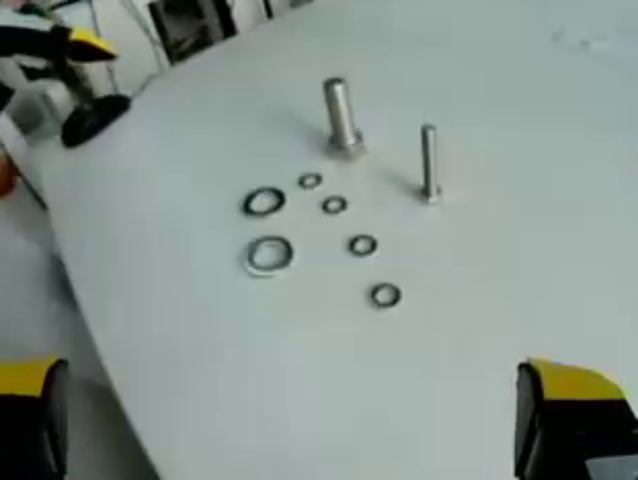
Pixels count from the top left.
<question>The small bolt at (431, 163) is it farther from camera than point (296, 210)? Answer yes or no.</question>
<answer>no</answer>
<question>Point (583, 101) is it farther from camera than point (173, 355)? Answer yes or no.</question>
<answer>yes</answer>
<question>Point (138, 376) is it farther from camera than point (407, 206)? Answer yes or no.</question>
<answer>no</answer>
